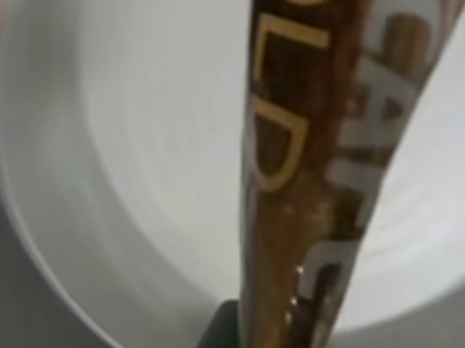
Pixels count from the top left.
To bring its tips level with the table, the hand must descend 8.7 centimeters.
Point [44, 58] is 0.0 centimeters above the table.
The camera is 17.7 centimeters above the table.
